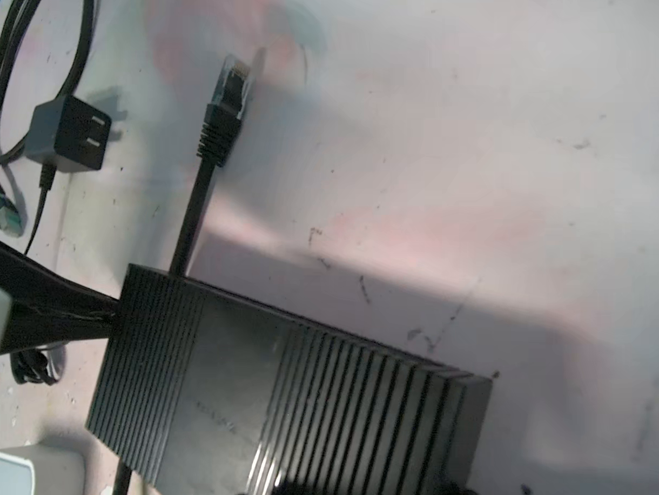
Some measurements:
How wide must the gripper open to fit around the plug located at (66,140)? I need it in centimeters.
5.0 cm.
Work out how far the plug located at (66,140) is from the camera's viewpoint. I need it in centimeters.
21.4 cm.
